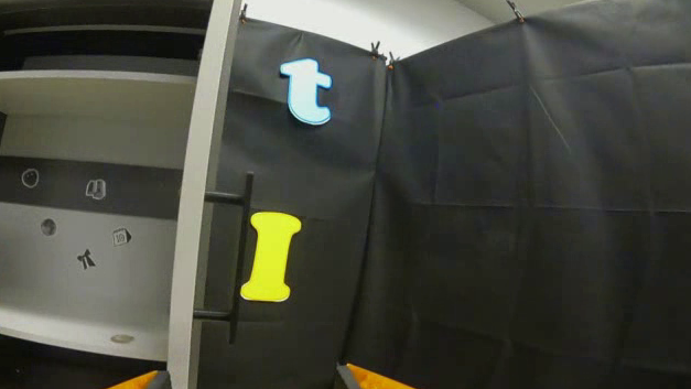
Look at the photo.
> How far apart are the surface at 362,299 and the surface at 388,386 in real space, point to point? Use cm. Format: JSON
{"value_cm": 119.0}
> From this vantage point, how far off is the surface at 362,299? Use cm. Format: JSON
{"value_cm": 125.5}
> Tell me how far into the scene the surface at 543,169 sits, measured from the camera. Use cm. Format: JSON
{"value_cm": 83.7}
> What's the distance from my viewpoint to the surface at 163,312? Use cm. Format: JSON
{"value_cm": 63.6}
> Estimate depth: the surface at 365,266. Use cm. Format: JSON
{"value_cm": 128.9}
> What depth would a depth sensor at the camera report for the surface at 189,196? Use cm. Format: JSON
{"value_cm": 21.2}
